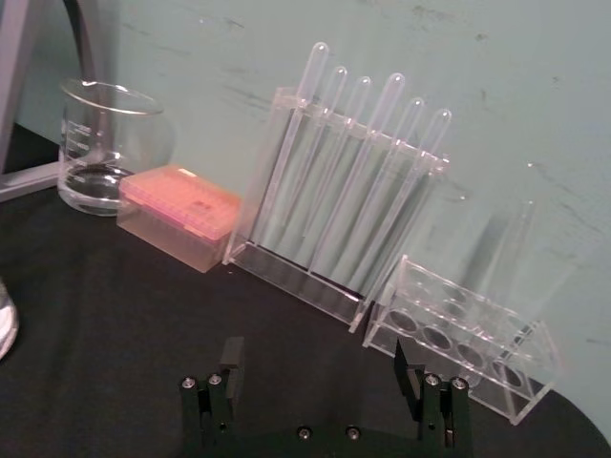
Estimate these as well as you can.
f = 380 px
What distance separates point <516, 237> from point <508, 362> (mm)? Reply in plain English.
My estimate is 137 millimetres.

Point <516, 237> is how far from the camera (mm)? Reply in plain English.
It's 367 millimetres away.

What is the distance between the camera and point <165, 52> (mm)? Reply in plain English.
That's 411 millimetres.

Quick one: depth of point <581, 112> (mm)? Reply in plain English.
Depth: 314 millimetres.

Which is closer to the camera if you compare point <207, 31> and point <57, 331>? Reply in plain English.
It's point <57, 331>.

